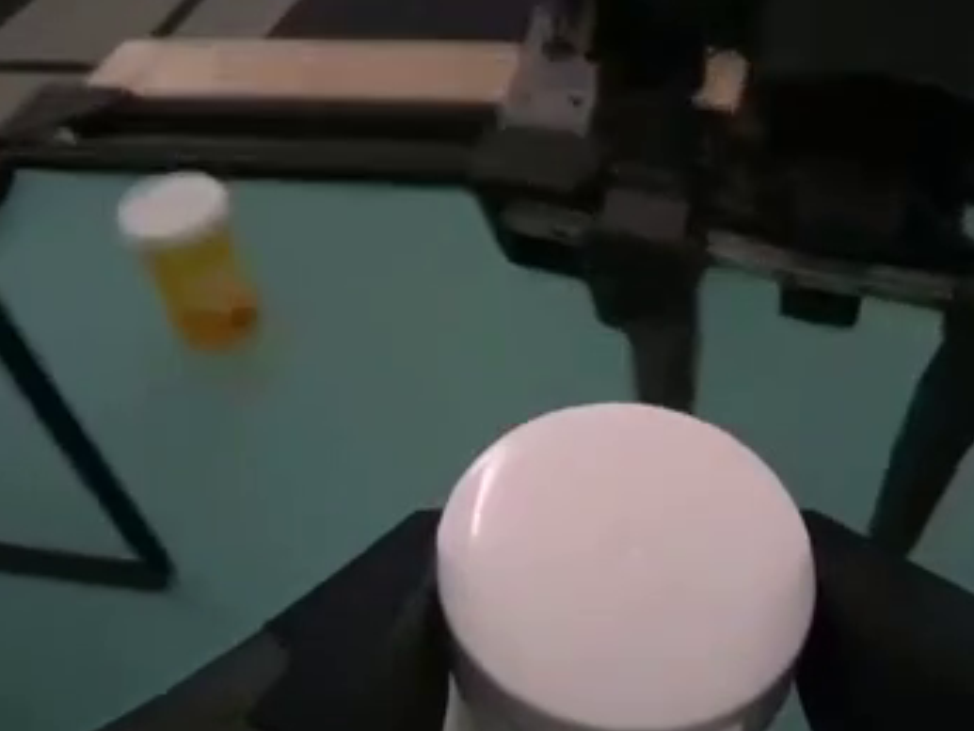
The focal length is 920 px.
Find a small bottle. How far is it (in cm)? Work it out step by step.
Location: (179, 204)
Edge pixels: (166, 177), (210, 349)
Size in the image = sqrt((210 - 166)**2 + (349 - 177)**2) = 178 px
True size ~ 7.9 cm
Distance from the camera = focal length * true size / size in the image = 920 * 7.9 / 178 = 40.8 cm
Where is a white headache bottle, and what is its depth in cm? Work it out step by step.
Location: (625, 543)
Edge pixels: (458, 650), (797, 650)
Size in the image = 797 - 458 = 339 px
True size ~ 3.1 cm
Distance from the camera = focal length * true size / size in the image = 920 * 3.1 / 339 = 8.4 cm
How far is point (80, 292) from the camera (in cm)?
47.4
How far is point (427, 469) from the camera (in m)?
0.374
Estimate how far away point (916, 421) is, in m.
0.205
